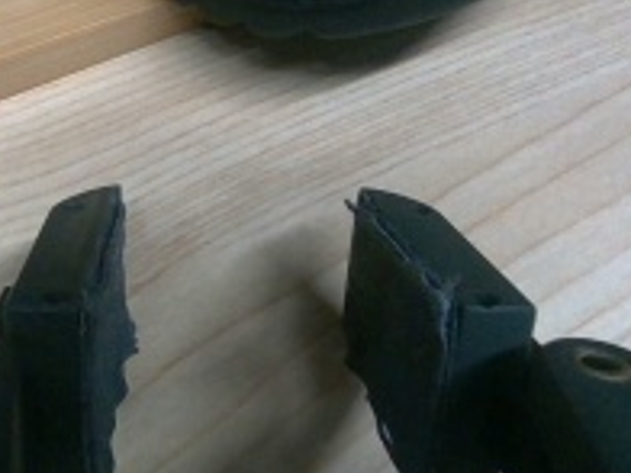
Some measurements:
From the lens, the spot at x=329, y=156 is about 13cm away.
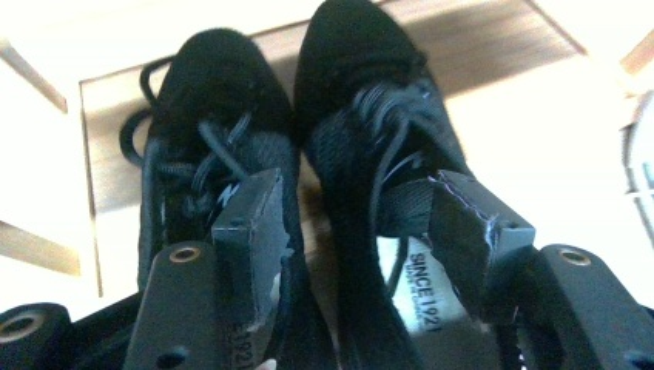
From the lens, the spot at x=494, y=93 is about 28cm away.
